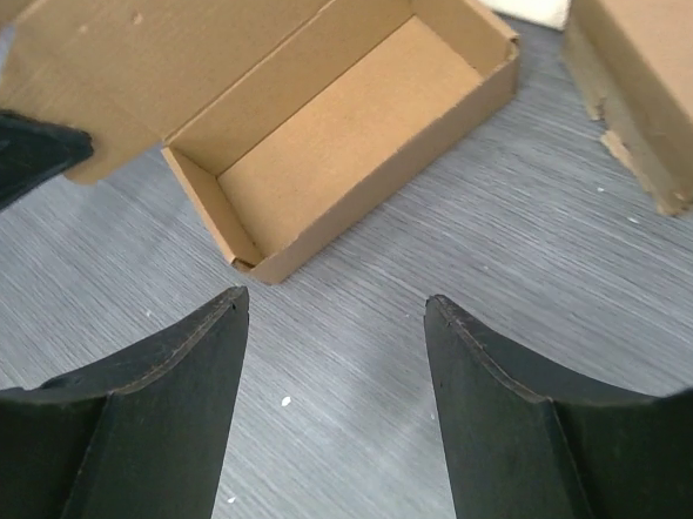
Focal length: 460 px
Q: Question for the scene: gripper goes 7.3cm ahead in its facing direction — is the cardboard box at x=298, y=87 still beyond it? Yes or no?
A: Yes.
Q: can u tell if the cardboard box at x=298, y=87 is left or right of gripper
A: Left.
